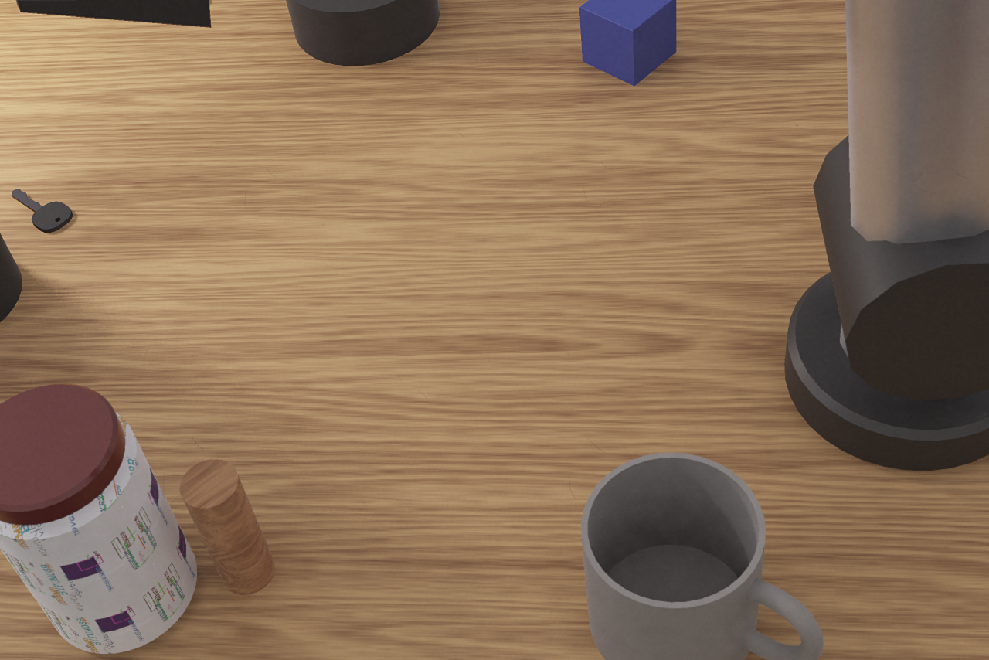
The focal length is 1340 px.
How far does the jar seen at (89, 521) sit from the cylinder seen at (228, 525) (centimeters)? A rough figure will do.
Approx. 8 centimeters

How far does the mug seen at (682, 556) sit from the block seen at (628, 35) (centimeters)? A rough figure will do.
Approx. 39 centimeters

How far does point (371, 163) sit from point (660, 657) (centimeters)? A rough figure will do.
Approx. 44 centimeters

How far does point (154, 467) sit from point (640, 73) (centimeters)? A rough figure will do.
Approx. 44 centimeters

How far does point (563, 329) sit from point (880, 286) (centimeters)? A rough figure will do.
Approx. 23 centimeters

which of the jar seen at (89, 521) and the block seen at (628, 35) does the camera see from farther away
The block

